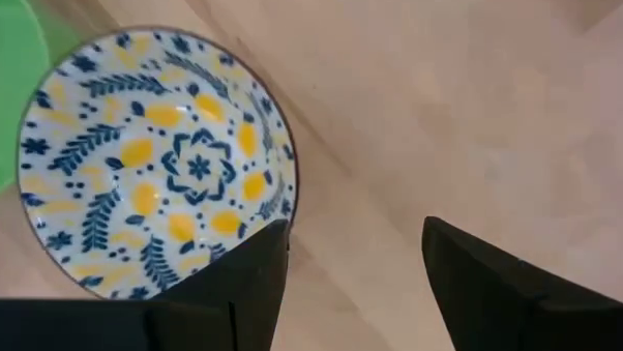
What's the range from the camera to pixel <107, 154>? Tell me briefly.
I'd say 18.0 centimeters.
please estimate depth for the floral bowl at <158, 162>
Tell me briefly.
Approximately 18.5 centimeters.
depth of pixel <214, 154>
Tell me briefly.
It's about 18.3 centimeters away.
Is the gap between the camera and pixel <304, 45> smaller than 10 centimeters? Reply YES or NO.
NO
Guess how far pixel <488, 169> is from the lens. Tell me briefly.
About 17.3 centimeters.
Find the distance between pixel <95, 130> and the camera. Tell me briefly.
It's roughly 17.5 centimeters from the lens.
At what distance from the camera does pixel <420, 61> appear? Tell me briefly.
The depth is 17.1 centimeters.
